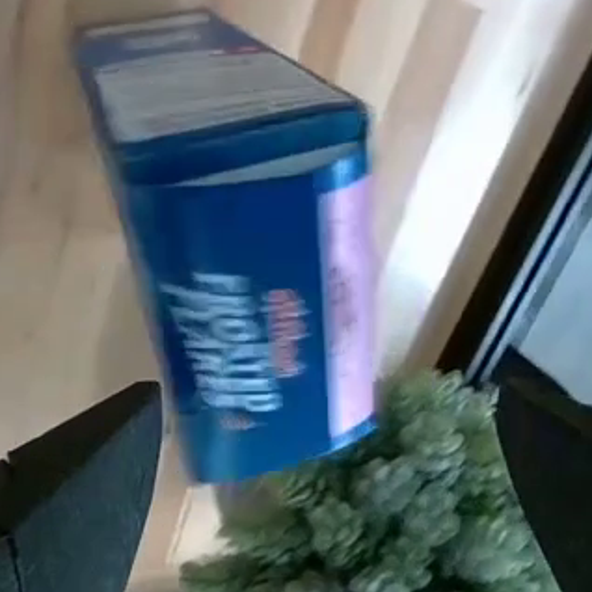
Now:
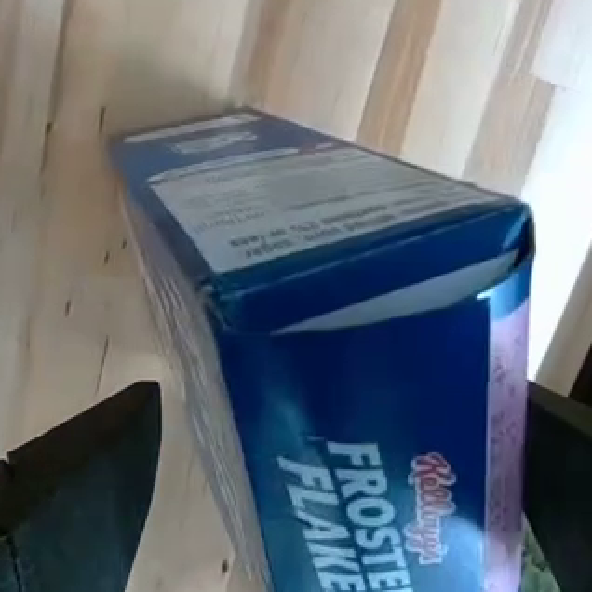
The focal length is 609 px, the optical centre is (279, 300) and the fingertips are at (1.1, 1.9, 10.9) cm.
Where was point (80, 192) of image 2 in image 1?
[50, 80]
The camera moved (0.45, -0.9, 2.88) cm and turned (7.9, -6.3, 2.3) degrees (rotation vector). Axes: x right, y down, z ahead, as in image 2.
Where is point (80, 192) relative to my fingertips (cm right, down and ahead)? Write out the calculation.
Match in image 1: (50, 80)
Lens distortion: small
Without the rotation = (50, 80) rotated by (-7.9, 6.3, -2.3) degrees = (124, 184)
Parallax in x = 124 - 80 = 44 px
Pixels from centre = 124 - 279 = -155 px
Depth = (focal length * move right - pixels from centre * move ahead) / parallax = (609 * 0.45 - (-155) * 2.88) / 44 = (274.05 - (-446.4)) / 44 = 720.45 / 44 = 16.4 cm
Right of the camera = (x - centre x) * depth / focal length = (80 - 279) * 16.4 / 609 = -5.4 cm
Down from the camera = (y - centre y) * depth / focal length = (192 - 300) * 16.4 / 609 = -2.9 cm
From the fingertips = (right, down, depth) - fingertips = (-5.4, -2.9, 16.4) - (1.1, 1.9, 10.9) = (-6.5, -4.8, 5.5) cm
Is that point where the fingertips would close? no
